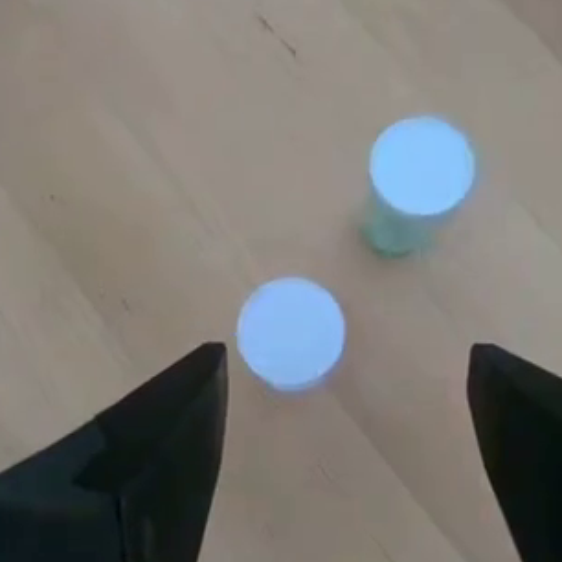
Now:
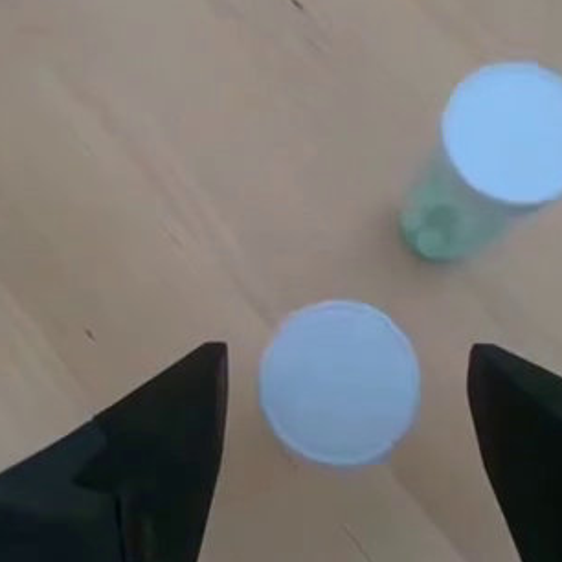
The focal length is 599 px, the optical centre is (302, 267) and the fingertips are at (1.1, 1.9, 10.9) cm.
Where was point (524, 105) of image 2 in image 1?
[427, 148]
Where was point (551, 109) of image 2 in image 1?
[444, 150]
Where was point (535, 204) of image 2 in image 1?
[435, 216]
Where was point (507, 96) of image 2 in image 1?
[416, 141]
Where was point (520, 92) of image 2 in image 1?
[422, 140]
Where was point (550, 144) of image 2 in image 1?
[444, 174]
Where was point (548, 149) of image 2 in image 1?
[442, 178]
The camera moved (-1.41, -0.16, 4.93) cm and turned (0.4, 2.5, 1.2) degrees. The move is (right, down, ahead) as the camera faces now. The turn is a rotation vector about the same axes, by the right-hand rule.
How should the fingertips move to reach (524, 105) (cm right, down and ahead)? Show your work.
Same point in image 1: (427, 148)
Lens distortion: small
Corrected for the turn = (427, 148) rotated by (-0.4, -2.5, -1.2) degrees = (397, 151)
Disparity in x = 397 - 524 = -127 px
Pixels from centre = 397 - 302 = 95 px
Depth = (focal length * move right - pixels from centre * move ahead) / disparity = (599 * (-1.41) - 95 * 4.93) / (-127) = (-844.59 - 468.35) / (-127) = -1312.94 / (-127) = 10.3 cm
Right of the camera = (x - centre x) * depth / focal length = (524 - 302) * 10.3 / 599 = 3.8 cm
Down from the camera = (y - centre y) * depth / focal length = (105 - 267) * 10.3 / 599 = -2.8 cm
From the fingertips = (right, down, depth) - fingertips = (3.8, -2.8, 10.3) - (1.1, 1.9, 10.9) = (2.7, -4.7, -0.6) cm
Would the fingertips close on that exact spot? no
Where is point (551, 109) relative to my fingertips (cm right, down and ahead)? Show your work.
Same point in image 1: (444, 150)
Lens distortion: small
Corrected for the turn = (444, 150) rotated by (-0.4, -2.5, -1.2) degrees = (414, 153)
Disparity in x = 414 - 551 = -137 px
Pixels from centre = 414 - 302 = 112 px
Depth = (focal length * move right - pixels from centre * move ahead) / disparity = (599 * (-1.41) - 112 * 4.93) / (-137) = (-844.59 - 552.16) / (-137) = -1396.75 / (-137) = 10.2 cm
Right of the camera = (x - centre x) * depth / focal length = (551 - 302) * 10.2 / 599 = 4.2 cm
Down from the camera = (y - centre y) * depth / focal length = (109 - 267) * 10.2 / 599 = -2.7 cm
From the fingertips = (right, down, depth) - fingertips = (4.2, -2.7, 10.2) - (1.1, 1.9, 10.9) = (3.1, -4.6, -0.7) cm
Would the fingertips close on that exact spot? no
